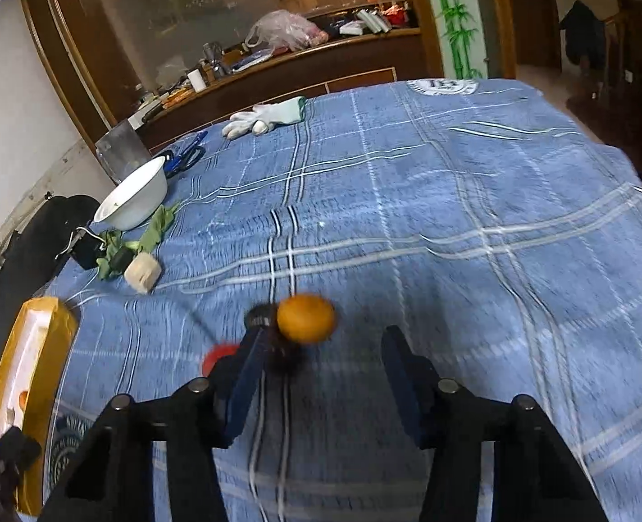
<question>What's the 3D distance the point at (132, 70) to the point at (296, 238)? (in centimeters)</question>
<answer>134.7 cm</answer>
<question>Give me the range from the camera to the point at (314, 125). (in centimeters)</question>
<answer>36.6 cm</answer>
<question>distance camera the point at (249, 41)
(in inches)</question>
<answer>27.2 in</answer>
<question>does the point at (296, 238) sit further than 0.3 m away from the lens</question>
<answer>nope</answer>
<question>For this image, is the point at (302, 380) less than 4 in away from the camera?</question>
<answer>nope</answer>
